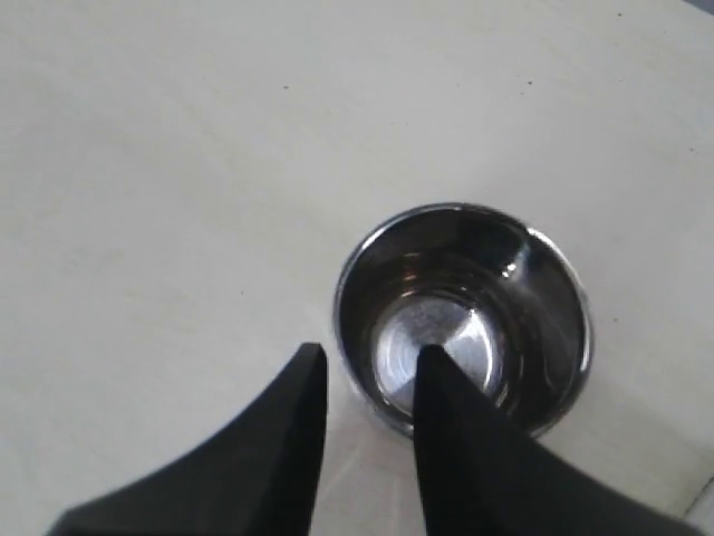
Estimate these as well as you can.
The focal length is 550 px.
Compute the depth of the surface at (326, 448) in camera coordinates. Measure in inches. approximately 8.2 inches
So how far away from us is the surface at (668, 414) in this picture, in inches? approximately 8.3 inches
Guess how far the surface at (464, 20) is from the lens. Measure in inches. approximately 10.9 inches
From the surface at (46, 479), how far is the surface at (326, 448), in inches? approximately 4.1 inches
